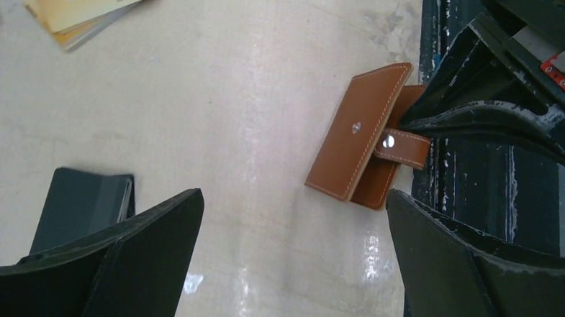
Q1. Are the jaws nearer the black cards located at (78, 206) or the gold cards located at (86, 1)?
A1. black cards

